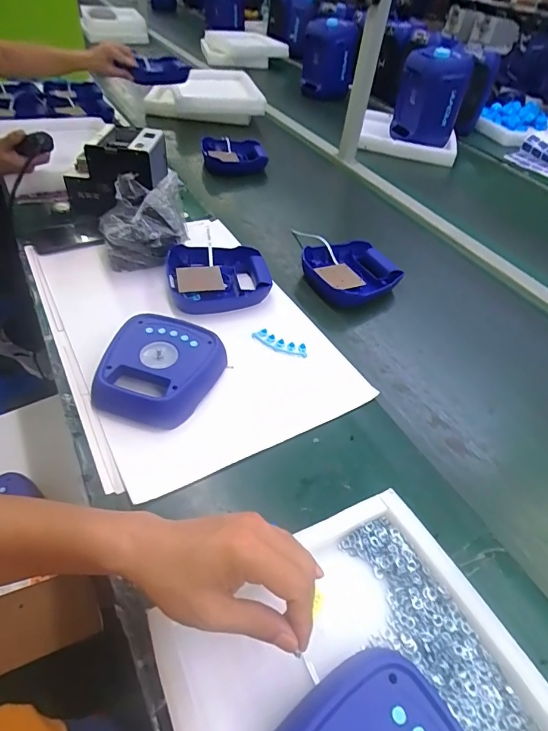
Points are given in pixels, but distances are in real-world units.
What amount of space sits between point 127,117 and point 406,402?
4.314 ft

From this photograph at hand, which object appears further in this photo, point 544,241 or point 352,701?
point 544,241

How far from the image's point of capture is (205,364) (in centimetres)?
58.7

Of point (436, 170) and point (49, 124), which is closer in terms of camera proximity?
point (49, 124)

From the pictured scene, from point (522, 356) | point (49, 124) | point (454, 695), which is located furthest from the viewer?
point (49, 124)

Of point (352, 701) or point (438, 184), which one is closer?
point (352, 701)

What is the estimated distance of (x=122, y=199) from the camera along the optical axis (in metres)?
0.778

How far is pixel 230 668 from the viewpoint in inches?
15.03

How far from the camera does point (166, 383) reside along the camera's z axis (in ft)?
1.858

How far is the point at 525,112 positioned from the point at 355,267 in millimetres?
1343

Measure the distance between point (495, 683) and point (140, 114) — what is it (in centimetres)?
163.8

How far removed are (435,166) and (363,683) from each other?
55.80 inches

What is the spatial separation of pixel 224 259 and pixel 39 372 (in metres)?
0.821

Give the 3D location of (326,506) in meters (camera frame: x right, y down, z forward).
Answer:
(0.064, 0.172, 0.511)

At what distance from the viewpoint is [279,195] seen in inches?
46.88

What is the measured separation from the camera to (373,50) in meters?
1.044

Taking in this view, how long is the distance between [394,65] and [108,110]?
105.3 cm

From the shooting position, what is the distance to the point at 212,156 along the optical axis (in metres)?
1.150

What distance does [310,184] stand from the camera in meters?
1.210

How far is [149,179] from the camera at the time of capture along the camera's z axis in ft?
2.618

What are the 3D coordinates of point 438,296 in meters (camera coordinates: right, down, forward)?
(0.339, -0.142, 0.863)

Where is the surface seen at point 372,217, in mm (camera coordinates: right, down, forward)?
(241, -361, 1026)

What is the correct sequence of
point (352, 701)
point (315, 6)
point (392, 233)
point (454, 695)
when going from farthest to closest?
point (315, 6), point (392, 233), point (454, 695), point (352, 701)
